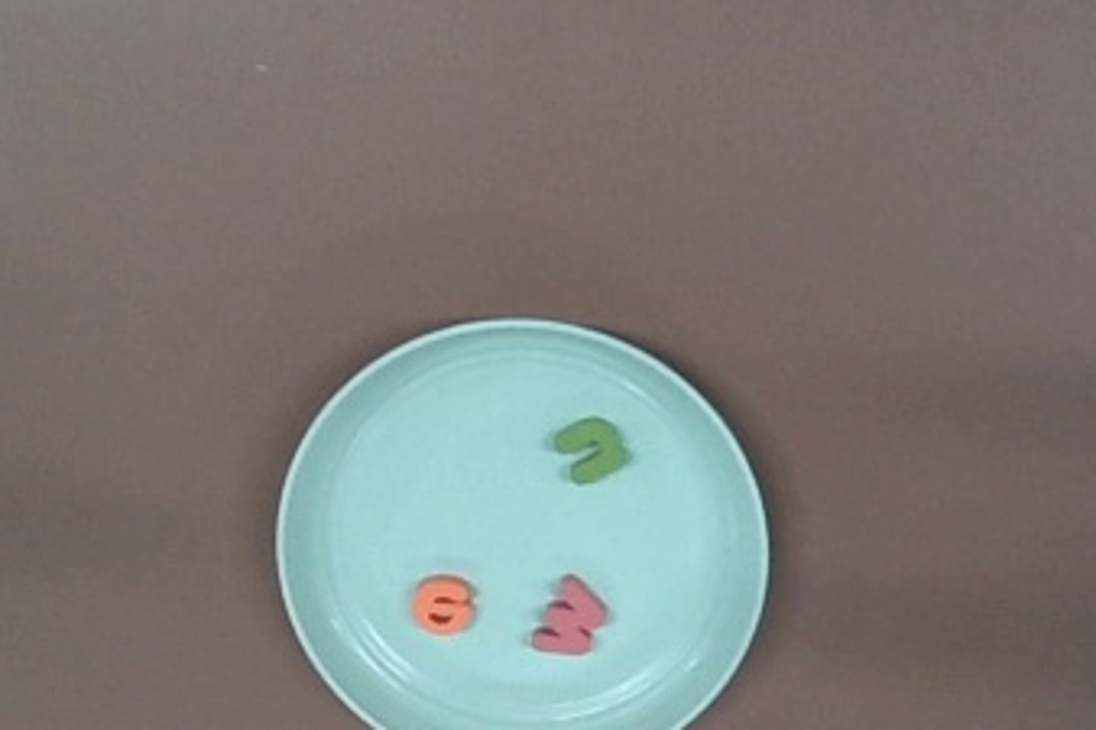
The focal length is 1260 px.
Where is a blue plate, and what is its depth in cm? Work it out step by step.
Position in the image: (432, 475)
Edges: (280, 549), (766, 549)
Size in pixels = 766 - 280 = 486 px
True size ≈ 19.7 cm
Distance = focal length * true size / size in pixels = 1260 * 19.7 / 486 = 51.1 cm
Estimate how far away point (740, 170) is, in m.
0.475
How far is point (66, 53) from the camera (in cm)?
47.4
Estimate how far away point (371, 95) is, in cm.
47.3
